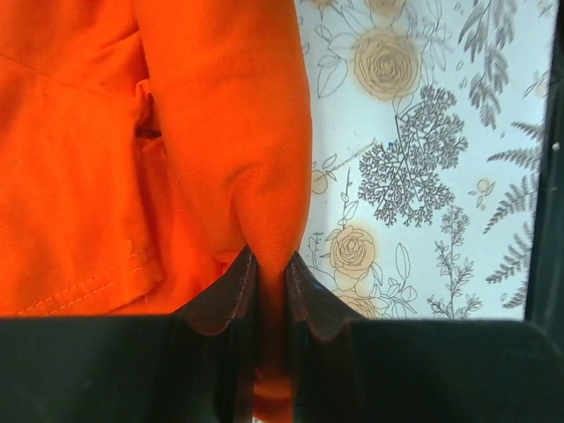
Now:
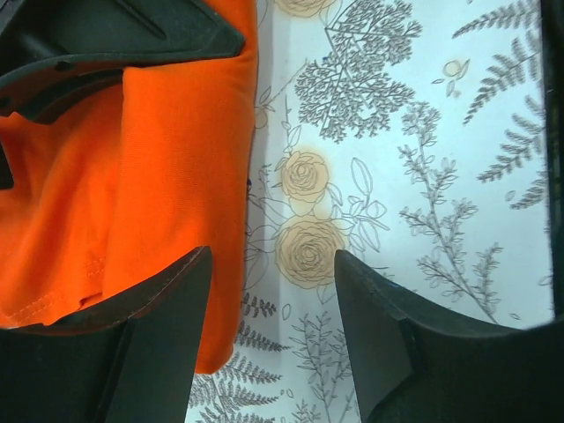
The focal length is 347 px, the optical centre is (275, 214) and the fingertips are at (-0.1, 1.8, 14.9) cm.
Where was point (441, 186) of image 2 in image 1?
[460, 281]
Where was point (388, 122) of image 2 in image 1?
[431, 218]
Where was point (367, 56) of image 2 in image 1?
[424, 154]
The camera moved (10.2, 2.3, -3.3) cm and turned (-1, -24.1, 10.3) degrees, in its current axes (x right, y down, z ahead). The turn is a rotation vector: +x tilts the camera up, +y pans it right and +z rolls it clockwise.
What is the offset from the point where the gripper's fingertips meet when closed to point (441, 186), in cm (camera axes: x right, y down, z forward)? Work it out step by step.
Match in image 1: (460, 281)
Lens distortion: small
Corrected for the turn = (460, 281) rotated by (1, 24.1, -10.3) degrees = (735, 237)
Disparity in x = 735 - 441 = 294 px
Pixels from centre = 735 - 275 = 460 px
Depth = (focal length · move right - pixels from centre · move ahead) / disparity = (347 · 10.2 - 460 · (-3.3)) / 294 = (3539.4 - (-1518)) / 294 = 5057.4 / 294 = 17.2 cm
Right of the camera = (x - centre x) · depth / focal length = (441 - 275) · 17.2 / 347 = 8.2 cm
Down from the camera = (y - centre y) · depth / focal length = (186 - 214) · 17.2 / 347 = -1.4 cm
Offset = (right, down, depth) - fingertips = (8.2, -1.4, 17.2) - (-0.1, 1.8, 14.9) = (8.3, -3.2, 2.3) cm
Between the fingers? no
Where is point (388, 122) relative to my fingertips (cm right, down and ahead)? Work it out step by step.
Match in image 1: (431, 218)
Lens distortion: small
Corrected for the turn = (431, 218) rotated by (1, 24.1, -10.3) degrees = (660, 157)
Disparity in x = 660 - 388 = 272 px
Pixels from centre = 660 - 275 = 385 px
Depth = (focal length · move right - pixels from centre · move ahead) / disparity = (347 · 10.2 - 385 · (-3.3)) / 272 = (3539.4 - (-1270.5)) / 272 = 4809.9 / 272 = 17.7 cm
Right of the camera = (x - centre x) · depth / focal length = (388 - 275) · 17.7 / 347 = 5.8 cm
Down from the camera = (y - centre y) · depth / focal length = (122 - 214) · 17.7 / 347 = -4.7 cm
Offset = (right, down, depth) - fingertips = (5.8, -4.7, 17.7) - (-0.1, 1.8, 14.9) = (5.9, -6.5, 2.8) cm
Between the fingers? no
